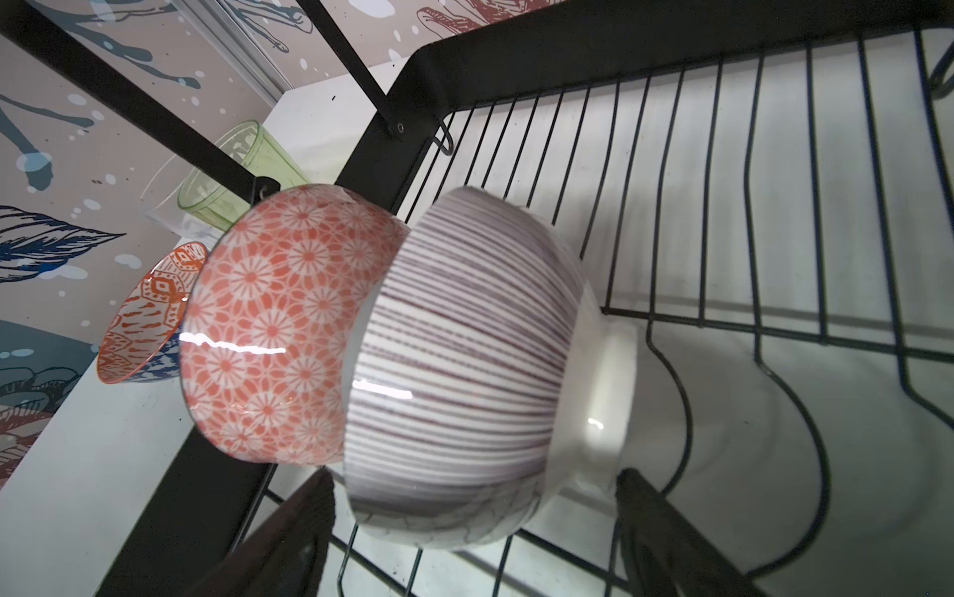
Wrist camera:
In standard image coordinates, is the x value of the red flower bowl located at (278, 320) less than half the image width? yes
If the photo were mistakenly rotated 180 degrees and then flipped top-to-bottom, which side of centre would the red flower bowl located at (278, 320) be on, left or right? right
